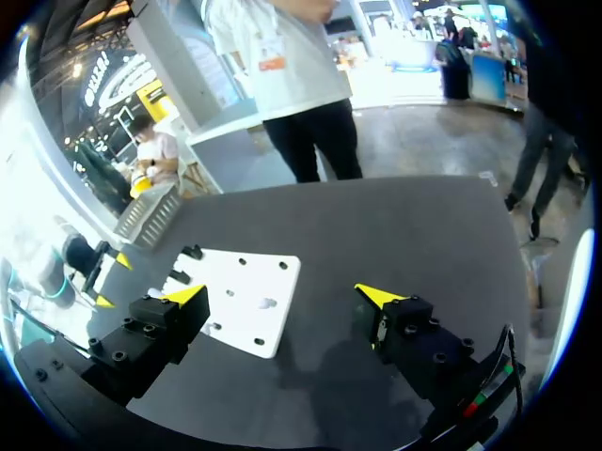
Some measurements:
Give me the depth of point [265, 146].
About 233 cm

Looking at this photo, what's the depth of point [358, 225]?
About 30 cm

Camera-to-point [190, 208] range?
About 56 cm

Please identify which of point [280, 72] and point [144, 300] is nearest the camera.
Point [144, 300]

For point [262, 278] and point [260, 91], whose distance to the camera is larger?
Point [260, 91]

